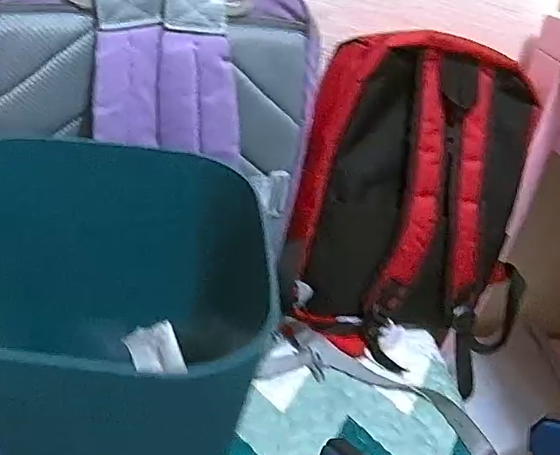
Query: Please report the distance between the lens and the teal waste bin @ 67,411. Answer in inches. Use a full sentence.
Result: The teal waste bin @ 67,411 appears at a camera distance of 10.6 inches.
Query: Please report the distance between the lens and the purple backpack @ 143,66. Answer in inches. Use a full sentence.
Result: The depth of the purple backpack @ 143,66 is 18.8 inches.
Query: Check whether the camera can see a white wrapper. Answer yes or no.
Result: yes
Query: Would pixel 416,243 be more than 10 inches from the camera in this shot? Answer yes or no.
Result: yes
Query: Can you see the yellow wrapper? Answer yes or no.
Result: no
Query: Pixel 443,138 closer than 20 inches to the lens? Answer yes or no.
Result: no
